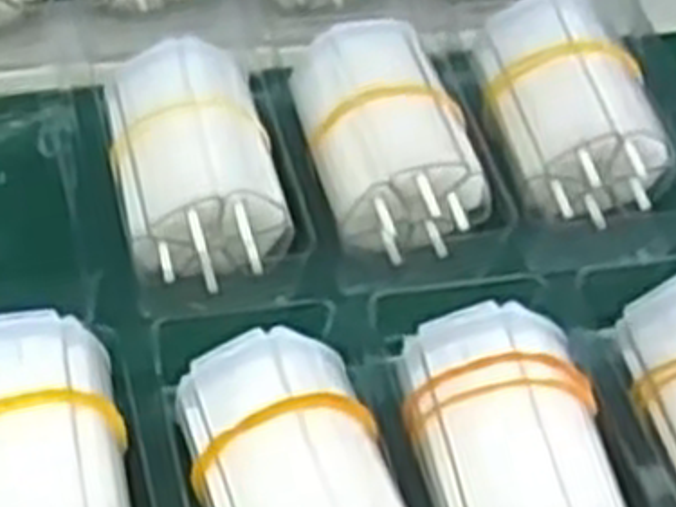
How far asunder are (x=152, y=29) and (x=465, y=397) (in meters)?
0.17

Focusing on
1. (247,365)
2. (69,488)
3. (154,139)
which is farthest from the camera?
(154,139)

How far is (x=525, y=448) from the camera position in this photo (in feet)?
0.95

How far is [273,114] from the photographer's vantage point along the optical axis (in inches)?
13.88

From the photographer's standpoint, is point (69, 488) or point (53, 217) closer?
point (69, 488)

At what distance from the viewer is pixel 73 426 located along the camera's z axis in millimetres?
271

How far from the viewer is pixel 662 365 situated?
0.32 metres

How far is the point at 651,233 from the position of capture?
368mm

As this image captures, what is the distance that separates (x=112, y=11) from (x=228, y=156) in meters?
0.09

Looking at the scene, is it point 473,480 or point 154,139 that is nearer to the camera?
point 473,480

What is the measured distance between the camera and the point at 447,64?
1.265ft

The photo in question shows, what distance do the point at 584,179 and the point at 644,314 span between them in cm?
4.5

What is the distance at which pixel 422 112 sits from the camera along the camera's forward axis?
34.4 cm

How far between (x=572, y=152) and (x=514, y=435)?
9.4 centimetres

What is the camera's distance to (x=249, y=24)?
407 millimetres

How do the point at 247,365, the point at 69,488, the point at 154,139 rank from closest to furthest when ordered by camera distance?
1. the point at 69,488
2. the point at 247,365
3. the point at 154,139

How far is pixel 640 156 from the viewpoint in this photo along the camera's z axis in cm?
35.5

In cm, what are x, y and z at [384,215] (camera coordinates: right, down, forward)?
(1.1, -0.9, 33.9)

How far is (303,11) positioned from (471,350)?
0.15m

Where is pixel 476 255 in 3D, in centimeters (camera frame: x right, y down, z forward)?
(3.4, 0.0, 34.7)

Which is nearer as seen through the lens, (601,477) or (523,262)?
(601,477)

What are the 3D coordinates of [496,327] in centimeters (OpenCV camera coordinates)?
(3.4, 1.6, 30.3)

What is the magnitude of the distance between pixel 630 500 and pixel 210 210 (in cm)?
11.6
